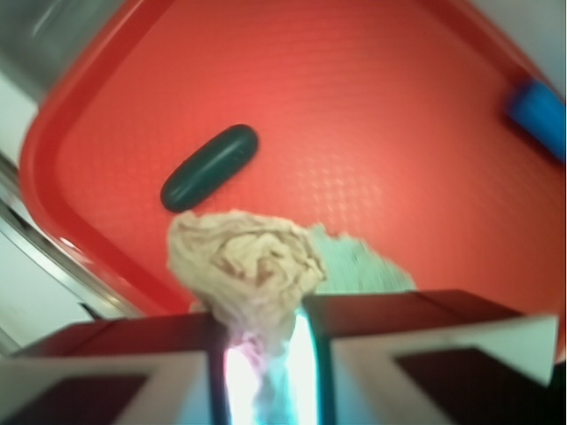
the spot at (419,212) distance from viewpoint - 19 cm.
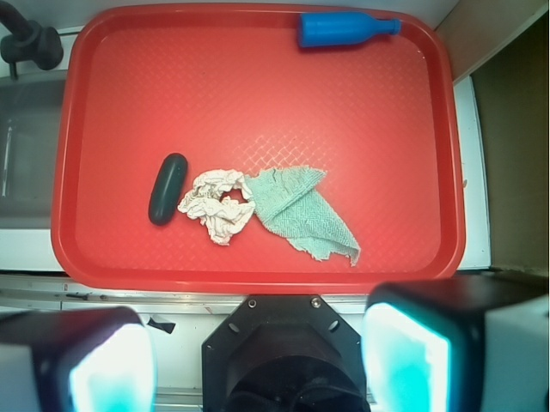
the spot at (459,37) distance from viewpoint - 27 cm.
